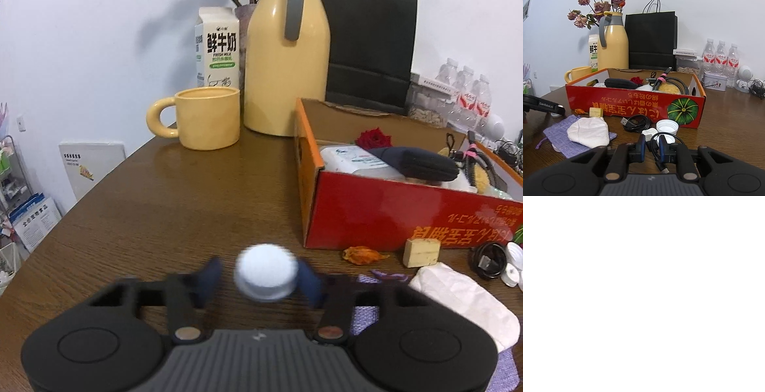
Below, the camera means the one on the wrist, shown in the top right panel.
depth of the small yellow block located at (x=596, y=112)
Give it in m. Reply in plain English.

From where the picture was taken, the small yellow block located at (x=596, y=112) is about 0.280 m away.

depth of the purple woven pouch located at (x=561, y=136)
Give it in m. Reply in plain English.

From where the picture was taken, the purple woven pouch located at (x=561, y=136) is about 0.198 m away.

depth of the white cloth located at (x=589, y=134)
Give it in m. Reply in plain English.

From where the picture was taken, the white cloth located at (x=589, y=134) is about 0.198 m away.

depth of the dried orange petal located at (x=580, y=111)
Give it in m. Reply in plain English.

From where the picture was taken, the dried orange petal located at (x=580, y=111) is about 0.298 m away.

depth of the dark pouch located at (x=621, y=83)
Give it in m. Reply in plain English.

From where the picture was taken, the dark pouch located at (x=621, y=83) is about 0.316 m away.

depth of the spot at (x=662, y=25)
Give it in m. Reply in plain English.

From where the picture was taken, the spot at (x=662, y=25) is about 0.518 m away.

